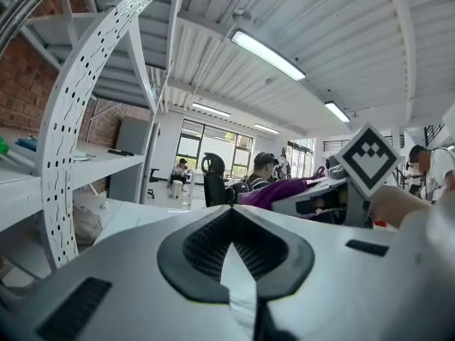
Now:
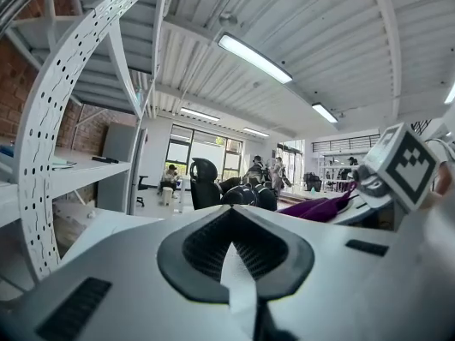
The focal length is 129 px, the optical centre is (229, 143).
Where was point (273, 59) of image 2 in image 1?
[287, 56]
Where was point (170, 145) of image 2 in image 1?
[181, 139]
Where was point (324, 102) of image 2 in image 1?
[337, 100]
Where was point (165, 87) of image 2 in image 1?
[177, 82]
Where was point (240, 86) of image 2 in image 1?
[252, 82]
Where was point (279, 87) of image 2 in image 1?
[292, 84]
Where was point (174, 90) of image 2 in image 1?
[186, 85]
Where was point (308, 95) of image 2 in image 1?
[321, 93]
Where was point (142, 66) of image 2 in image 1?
[157, 62]
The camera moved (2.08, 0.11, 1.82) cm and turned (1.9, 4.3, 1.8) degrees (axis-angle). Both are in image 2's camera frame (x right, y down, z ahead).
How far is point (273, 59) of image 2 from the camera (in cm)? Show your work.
In image 1: (287, 56)
Lens distortion: too large to triangulate
Depth by eye ≈ 188.2 cm
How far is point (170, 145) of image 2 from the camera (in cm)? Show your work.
In image 1: (181, 139)
Lens distortion: small
With the camera's turn undone = (181, 139) rotated by (-1.9, -4.3, -1.8) degrees = (170, 145)
Parallax in x = 170 − 170 = 0 px, too small to triangulate
Depth by eye ≈ 420.4 cm
